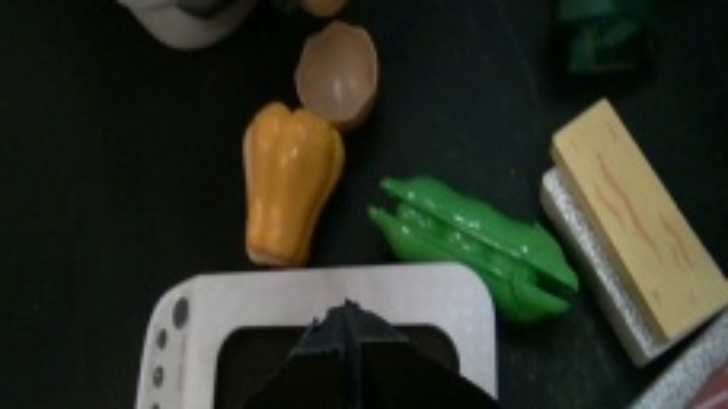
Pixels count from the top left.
I'm curious how wide the orange pepper at column 292, row 180 is.
0.05 m
what depth is the stove at column 186, row 378 at
0.26 m
